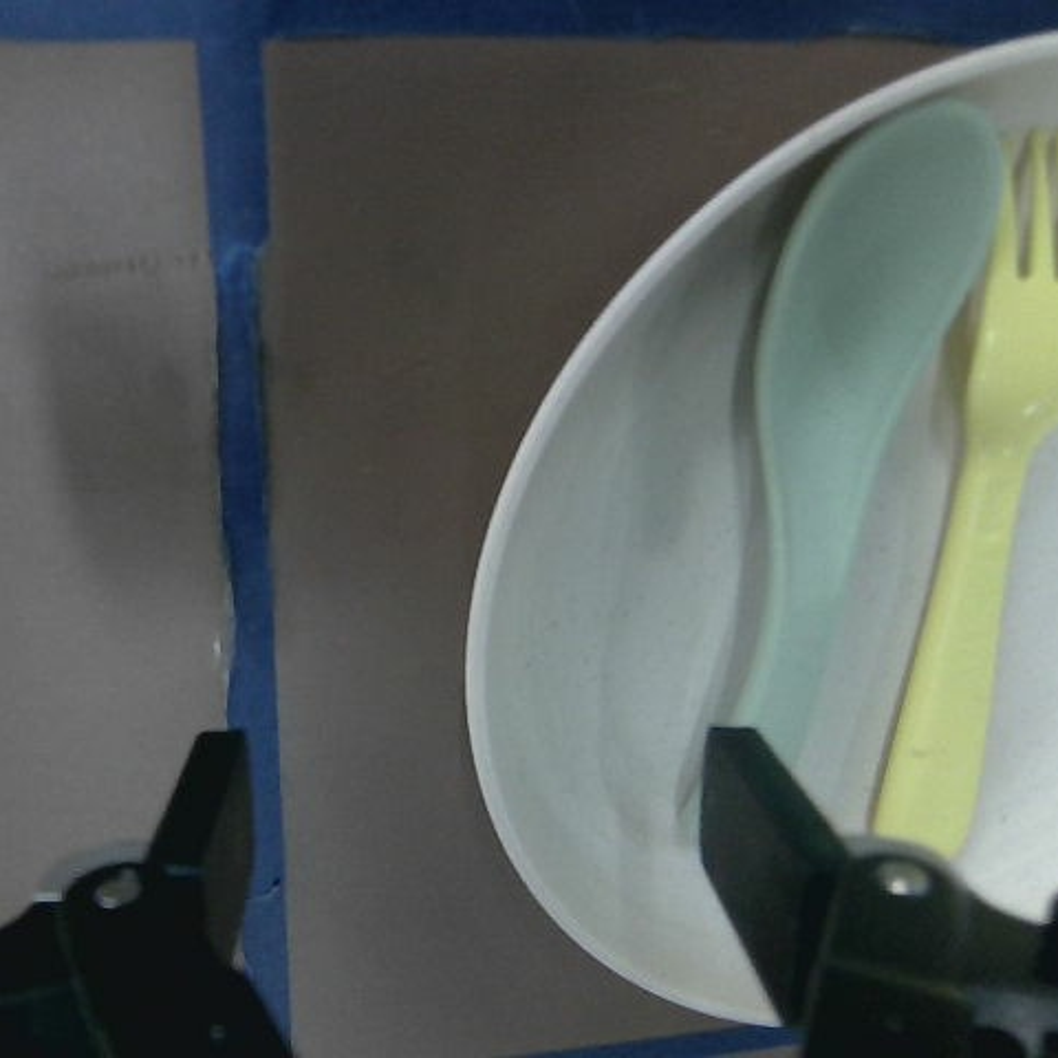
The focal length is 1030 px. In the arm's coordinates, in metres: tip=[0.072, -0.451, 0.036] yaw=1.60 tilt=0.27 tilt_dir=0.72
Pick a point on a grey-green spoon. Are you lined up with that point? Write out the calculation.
Grey-green spoon: pixel (893, 232)
Where the gripper would land: (425, 628)
Error right in the picture ≈ 0.077 m
Error up in the picture ≈ 0.074 m
Picture right, in the arm's axes = (cos(yaw), sin(yaw)) = (cos(1.60), sin(1.60)) = (-0.029, 1.000)
Picture up, in the arm's axes = (-sin(yaw), cos(yaw)) = (-1.000, -0.029)
Move = error right × picture right + error up × picture up = 0.077 × (-0.029, 1.000) + 0.074 × (-1.000, -0.029) = (-0.076, 0.075) m
Goal = tip + move = (0.072, -0.451) + (-0.076, 0.075) = (-0.004, -0.376) m
Distance to move = √((-0.076)² + 0.075²) = 0.107 m
Lined up (within 0.02 m)? 0.107 ≥ 0.02, so no
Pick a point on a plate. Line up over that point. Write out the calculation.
Plate: pixel (618, 585)
Where the gripper would land: (425, 628)
Error right in the picture ≈ 0.039 m
Error up in the picture ≈ 0.006 m
Picture right, in the arm's axes = (cos(yaw), sin(yaw)) = (cos(1.60), sin(1.60)) = (-0.029, 1.000)
Picture up, in the arm's axes = (-sin(yaw), cos(yaw)) = (-1.000, -0.029)
Move = error right × picture right + error up × picture up = 0.039 × (-0.029, 1.000) + 0.006 × (-1.000, -0.029) = (-0.007, 0.039) m
Goal = tip + move = (0.072, -0.451) + (-0.007, 0.039) = (0.065, -0.412) m
Distance to move = √((-0.007)² + 0.039²) = 0.040 m
Lined up before moving (within 0.02 m)? 0.040 ≥ 0.02, so no
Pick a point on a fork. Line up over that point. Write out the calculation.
Fork: pixel (1030, 364)
Where the gripper would land: (425, 628)
Error right in the picture ≈ 0.104 m
Error up in the picture ≈ 0.051 m
Picture right, in the arm's axes = (cos(yaw), sin(yaw)) = (cos(1.60), sin(1.60)) = (-0.029, 1.000)
Picture up, in the arm's axes = (-sin(yaw), cos(yaw)) = (-1.000, -0.029)
Move = error right × picture right + error up × picture up = 0.104 × (-0.029, 1.000) + 0.051 × (-1.000, -0.029) = (-0.054, 0.103) m
Goal = tip + move = (0.072, -0.451) + (-0.054, 0.103) = (0.018, -0.348) m
Distance to move = √((-0.054)² + 0.103²) = 0.116 m
Lined up before moving (within 0.02 m)? 0.116 ≥ 0.02, so no
